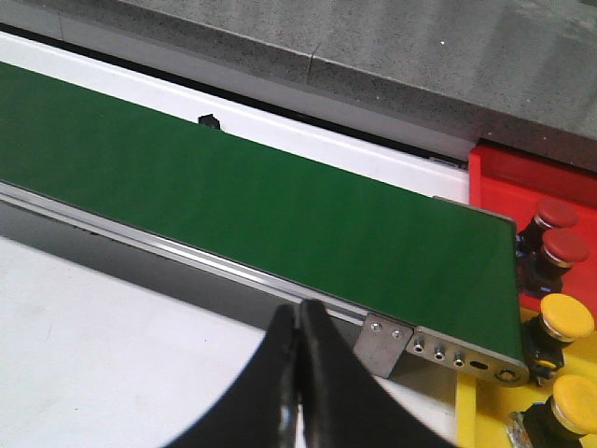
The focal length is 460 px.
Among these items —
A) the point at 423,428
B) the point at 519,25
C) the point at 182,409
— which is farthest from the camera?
the point at 519,25

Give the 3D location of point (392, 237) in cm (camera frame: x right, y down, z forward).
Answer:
(8.0, 2.0, 38.0)

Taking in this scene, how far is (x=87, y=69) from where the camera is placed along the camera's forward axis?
63.1 cm

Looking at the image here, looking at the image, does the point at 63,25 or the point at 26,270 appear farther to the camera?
the point at 63,25

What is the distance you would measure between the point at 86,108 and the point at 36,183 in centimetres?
11.2

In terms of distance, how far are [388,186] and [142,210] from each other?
218 mm

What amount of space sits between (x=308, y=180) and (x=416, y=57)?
0.287m

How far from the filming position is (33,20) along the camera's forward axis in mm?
651

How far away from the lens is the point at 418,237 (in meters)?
0.384

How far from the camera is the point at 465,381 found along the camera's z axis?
1.113 ft

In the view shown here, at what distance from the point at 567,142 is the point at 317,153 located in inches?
11.13

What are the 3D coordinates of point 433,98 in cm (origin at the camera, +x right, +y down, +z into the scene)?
(15.9, -13.3, 53.4)

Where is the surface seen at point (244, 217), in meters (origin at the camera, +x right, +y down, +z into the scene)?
(-0.041, 0.003, 0.369)

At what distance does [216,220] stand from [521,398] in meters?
0.278

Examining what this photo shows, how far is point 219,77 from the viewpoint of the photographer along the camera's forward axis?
0.618 metres

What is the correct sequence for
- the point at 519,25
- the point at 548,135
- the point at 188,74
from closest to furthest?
the point at 548,135 → the point at 188,74 → the point at 519,25

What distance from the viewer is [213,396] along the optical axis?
1.090ft

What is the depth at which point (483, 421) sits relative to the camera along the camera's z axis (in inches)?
13.64

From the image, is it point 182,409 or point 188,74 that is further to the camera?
point 188,74

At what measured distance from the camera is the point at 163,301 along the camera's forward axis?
1.249 ft

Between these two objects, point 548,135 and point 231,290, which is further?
point 548,135

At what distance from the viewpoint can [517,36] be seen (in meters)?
0.717

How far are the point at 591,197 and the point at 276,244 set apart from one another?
0.428 metres
